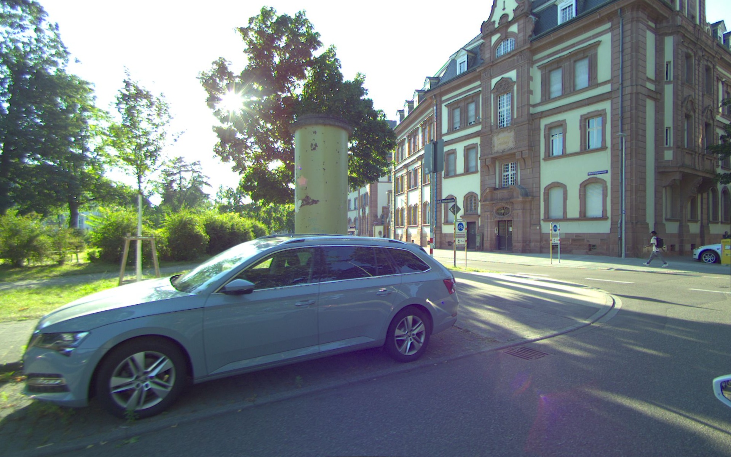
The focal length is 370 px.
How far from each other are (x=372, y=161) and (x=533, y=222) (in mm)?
15679

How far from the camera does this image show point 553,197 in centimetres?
2722

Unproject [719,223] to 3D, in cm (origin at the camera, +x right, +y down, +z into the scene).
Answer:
(2907, -62, 3108)

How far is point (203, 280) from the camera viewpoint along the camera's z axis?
344 cm

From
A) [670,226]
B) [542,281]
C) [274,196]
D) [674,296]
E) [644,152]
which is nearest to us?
[674,296]

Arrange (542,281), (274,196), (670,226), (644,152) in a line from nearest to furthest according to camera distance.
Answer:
(542,281)
(274,196)
(644,152)
(670,226)

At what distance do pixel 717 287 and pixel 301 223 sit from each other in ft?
38.4

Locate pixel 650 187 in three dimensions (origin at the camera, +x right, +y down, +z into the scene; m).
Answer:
(18.21, -2.73, 24.20)

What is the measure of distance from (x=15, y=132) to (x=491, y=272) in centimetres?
5164

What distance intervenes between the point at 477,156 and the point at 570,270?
1900cm

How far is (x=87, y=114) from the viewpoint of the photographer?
351 inches

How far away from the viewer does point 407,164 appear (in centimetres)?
4713

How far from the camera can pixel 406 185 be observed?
47.4 metres

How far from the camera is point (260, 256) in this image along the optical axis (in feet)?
12.7

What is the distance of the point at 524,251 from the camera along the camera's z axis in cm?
2642

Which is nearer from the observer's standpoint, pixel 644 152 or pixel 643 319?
pixel 643 319

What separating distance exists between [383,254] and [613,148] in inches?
972

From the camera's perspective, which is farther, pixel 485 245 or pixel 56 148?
pixel 56 148

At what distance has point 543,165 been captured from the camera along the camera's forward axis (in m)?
27.6

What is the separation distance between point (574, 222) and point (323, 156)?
22.5 metres

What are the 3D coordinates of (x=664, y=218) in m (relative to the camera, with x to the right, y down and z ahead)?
(19.97, -0.80, 25.30)

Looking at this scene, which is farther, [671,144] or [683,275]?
[671,144]

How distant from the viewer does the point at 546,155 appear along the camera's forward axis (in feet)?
89.7
